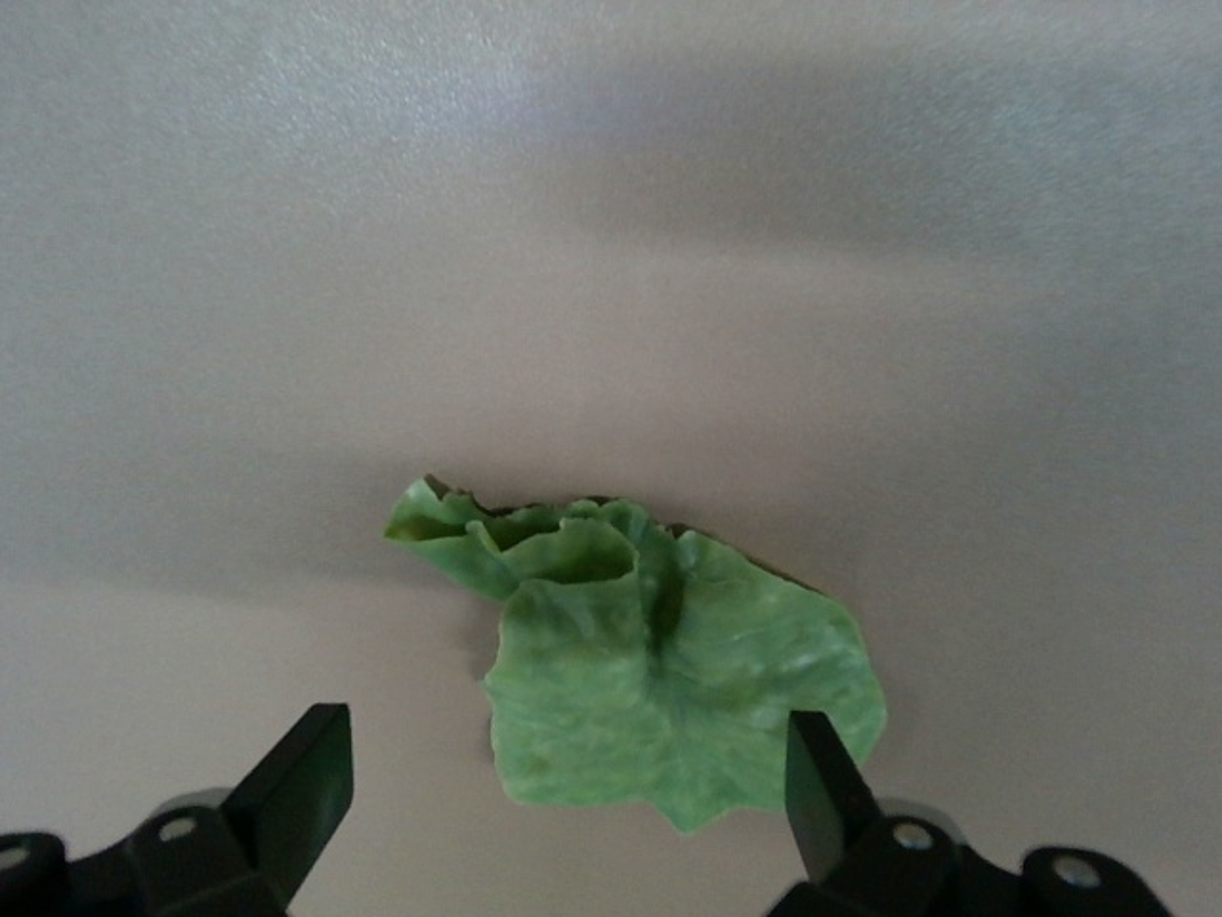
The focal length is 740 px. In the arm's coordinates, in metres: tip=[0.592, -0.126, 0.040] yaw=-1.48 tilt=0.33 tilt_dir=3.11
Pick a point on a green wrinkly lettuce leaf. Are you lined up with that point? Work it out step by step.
Green wrinkly lettuce leaf: at (659, 658)
Spot straight below the gripper: (580, 665)
Error right in the picture ≈ 0.021 m
Error up in the picture ≈ -0.005 m
Picture right, in the arm's axes = (cos(yaw), sin(yaw)) = (cos(-1.48), sin(-1.48)) = (0.091, -0.996)
Picture up, in the arm's axes = (-sin(yaw), cos(yaw)) = (0.996, 0.091)
Move = error right × picture right + error up × picture up = 0.021 × (0.091, -0.996) + (-0.005) × (0.996, 0.091) = (-0.003, -0.021) m
Goal = tip + move = (0.592, -0.126) + (-0.003, -0.021) = (0.589, -0.147) m
Distance to move = √((-0.003)² + (-0.021)²) = 0.021 m
Lined up (within 0.02 m)? 0.021 ≥ 0.02, so no
